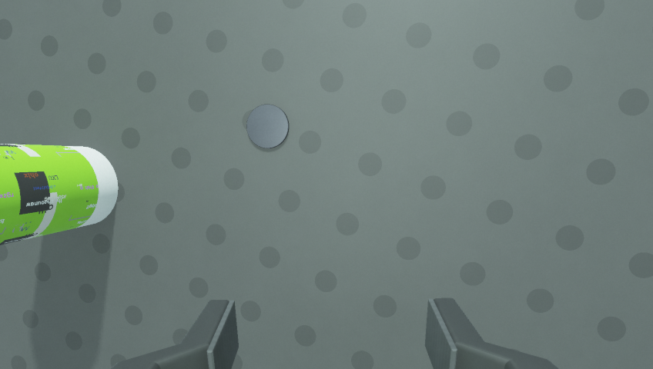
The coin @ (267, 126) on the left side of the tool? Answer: yes
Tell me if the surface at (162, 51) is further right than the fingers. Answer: no
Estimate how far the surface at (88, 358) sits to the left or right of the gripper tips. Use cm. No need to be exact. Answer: 16 to the left
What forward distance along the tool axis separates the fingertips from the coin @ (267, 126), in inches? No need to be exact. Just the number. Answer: 3
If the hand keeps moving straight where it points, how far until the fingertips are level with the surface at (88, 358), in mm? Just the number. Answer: 75
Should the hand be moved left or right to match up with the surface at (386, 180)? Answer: right
